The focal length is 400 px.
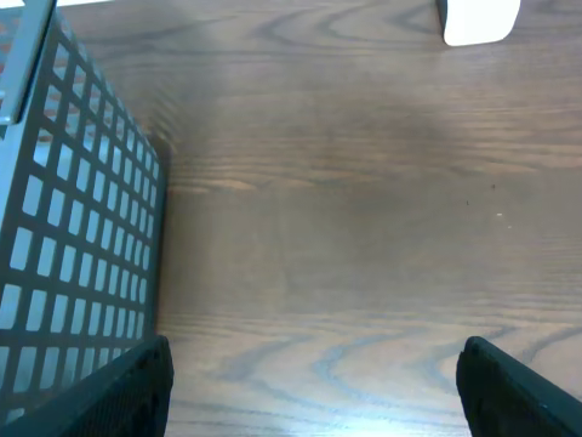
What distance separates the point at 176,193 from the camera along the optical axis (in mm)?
514

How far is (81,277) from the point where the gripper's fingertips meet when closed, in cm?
27.1

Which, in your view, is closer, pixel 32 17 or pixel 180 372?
pixel 32 17

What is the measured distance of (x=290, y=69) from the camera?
0.55 metres

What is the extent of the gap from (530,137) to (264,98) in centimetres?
34.4

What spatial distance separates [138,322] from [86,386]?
37.4cm

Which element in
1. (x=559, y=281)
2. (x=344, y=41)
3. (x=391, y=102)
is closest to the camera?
(x=559, y=281)

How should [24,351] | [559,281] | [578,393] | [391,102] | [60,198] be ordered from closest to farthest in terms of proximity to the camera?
[24,351] < [60,198] < [578,393] < [559,281] < [391,102]

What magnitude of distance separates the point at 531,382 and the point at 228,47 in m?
0.59

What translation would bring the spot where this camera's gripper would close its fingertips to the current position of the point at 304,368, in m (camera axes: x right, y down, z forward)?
(0.011, 0.128, 0.331)

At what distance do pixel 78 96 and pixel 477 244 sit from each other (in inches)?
16.46

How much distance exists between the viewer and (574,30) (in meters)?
0.50

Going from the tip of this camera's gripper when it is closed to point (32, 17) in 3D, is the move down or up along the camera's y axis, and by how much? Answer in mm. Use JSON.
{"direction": "up", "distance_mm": 162}

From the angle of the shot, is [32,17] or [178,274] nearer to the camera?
[32,17]

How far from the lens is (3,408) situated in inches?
8.79

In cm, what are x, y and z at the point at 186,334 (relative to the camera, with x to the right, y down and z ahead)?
(-11.9, 13.2, 45.5)

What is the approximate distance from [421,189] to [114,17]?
1.765ft

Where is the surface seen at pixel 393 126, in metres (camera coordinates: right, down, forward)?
(0.132, -0.117, 0.498)

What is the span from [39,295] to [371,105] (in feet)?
1.37

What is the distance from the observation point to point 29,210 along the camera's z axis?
25.4 centimetres

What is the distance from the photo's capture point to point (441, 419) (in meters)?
0.39

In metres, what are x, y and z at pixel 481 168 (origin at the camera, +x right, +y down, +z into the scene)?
(0.232, -0.061, 0.464)

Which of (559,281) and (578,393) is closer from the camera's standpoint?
(578,393)

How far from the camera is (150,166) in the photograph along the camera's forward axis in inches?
18.08

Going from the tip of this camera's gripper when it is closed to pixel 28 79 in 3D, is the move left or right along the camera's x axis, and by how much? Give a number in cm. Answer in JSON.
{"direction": "left", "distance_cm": 16.3}

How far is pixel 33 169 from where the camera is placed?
25.9cm

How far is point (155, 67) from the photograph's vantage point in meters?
0.58
